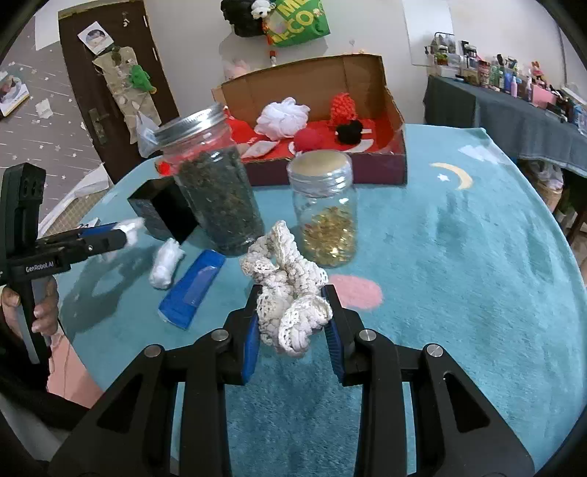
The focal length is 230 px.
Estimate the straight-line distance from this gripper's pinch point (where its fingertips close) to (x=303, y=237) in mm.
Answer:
52

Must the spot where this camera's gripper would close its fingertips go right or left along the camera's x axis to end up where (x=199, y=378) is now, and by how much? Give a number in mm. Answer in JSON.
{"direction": "left", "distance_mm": 29}

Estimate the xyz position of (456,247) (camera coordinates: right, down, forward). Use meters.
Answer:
(0.136, 0.011, 0.150)

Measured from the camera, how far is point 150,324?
162 mm

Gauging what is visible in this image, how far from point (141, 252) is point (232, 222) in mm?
160

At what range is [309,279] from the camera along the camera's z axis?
0.371 feet

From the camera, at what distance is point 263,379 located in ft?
0.382

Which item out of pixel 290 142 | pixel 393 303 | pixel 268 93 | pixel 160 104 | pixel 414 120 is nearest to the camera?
pixel 393 303

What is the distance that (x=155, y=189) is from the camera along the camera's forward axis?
0.208 m

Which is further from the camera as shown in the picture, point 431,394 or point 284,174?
point 284,174

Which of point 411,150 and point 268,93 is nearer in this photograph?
point 411,150

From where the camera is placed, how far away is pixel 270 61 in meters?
1.110

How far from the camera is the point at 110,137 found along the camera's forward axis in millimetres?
1005

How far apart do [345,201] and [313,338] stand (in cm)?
8.9

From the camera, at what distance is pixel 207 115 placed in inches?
5.01

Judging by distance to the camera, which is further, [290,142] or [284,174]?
[290,142]

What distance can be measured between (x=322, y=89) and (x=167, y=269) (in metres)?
0.418

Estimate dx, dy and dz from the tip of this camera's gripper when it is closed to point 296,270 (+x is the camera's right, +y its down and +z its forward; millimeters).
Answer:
(1, -18, -13)

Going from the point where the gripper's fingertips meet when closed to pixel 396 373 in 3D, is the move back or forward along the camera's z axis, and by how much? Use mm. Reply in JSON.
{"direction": "back", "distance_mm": 74}

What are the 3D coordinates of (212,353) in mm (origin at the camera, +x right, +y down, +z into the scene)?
(-27, 41, 66)

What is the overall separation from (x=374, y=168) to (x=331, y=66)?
0.286 meters

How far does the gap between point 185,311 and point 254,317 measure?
9.7 cm

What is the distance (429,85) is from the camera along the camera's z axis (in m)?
0.874

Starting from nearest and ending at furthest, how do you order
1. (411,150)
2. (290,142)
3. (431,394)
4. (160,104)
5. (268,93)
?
1. (431,394)
2. (411,150)
3. (290,142)
4. (268,93)
5. (160,104)

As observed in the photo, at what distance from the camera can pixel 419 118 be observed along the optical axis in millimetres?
1089

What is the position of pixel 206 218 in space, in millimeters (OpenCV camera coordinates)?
(-69, -12, 174)

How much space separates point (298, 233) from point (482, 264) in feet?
0.543
